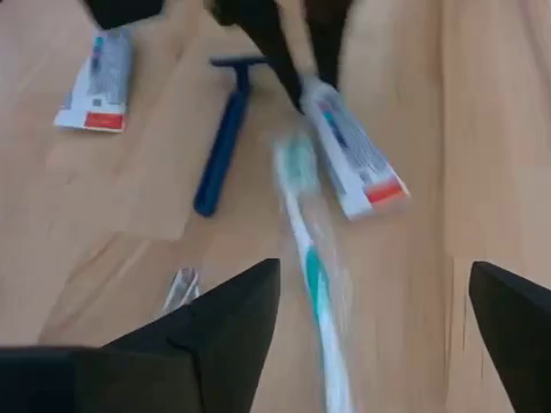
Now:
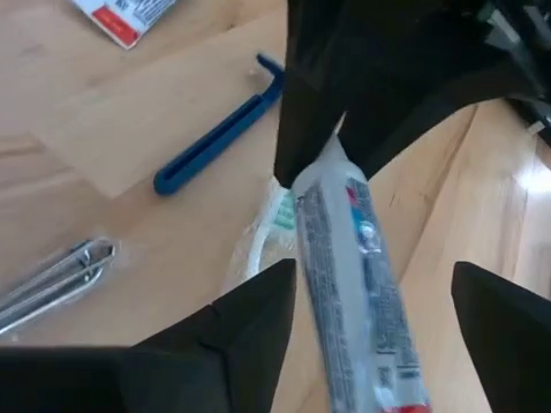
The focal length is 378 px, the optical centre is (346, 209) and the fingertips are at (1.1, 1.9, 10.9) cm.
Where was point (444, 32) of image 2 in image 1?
out of view
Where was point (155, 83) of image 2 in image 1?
[155, 140]
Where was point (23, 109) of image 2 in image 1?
[91, 217]
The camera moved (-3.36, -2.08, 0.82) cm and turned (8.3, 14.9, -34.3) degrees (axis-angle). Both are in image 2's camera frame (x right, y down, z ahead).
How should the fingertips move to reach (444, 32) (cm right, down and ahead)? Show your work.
In image 1: out of view, so can't triangulate
Estimated depth: about 12.3 cm
Right of the camera = (x - centre x) * depth / focal length = (444 - 346) * 12.3 / 378 = 3.2 cm
Down from the camera = (y - centre y) * depth / focal length = (32 - 209) * 12.3 / 378 = -5.8 cm
From the fingertips = (right, down, depth) - fingertips = (3.2, -5.8, 12.3) - (1.1, 1.9, 10.9) = (2.1, -7.7, 1.4) cm
Would the fingertips close on that exact spot? no
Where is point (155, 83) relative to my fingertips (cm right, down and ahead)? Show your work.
In image 1: (155, 140)
Lens distortion: small
With the camera's turn undone = (155, 140) rotated by (-8.3, -14.9, 34.3) degrees = (98, 49)
Parallax in x = 98 - 155 = -57 px
Pixels from centre = 98 - 346 = -248 px
Depth = (focal length * move right - pixels from centre * move ahead) / parallax = (378 * (-3.36) - (-248) * 0.82) / (-57) = (-1270.08 - (-203.36)) / (-57) = -1066.72 / (-57) = 18.7 cm
Right of the camera = (x - centre x) * depth / focal length = (155 - 346) * 18.7 / 378 = -9.4 cm
Down from the camera = (y - centre y) * depth / focal length = (83 - 209) * 18.7 / 378 = -6.2 cm
From the fingertips = (right, down, depth) - fingertips = (-9.4, -6.2, 18.7) - (1.1, 1.9, 10.9) = (-10.5, -8.1, 7.8) cm
Would the fingertips close on that exact spot? no
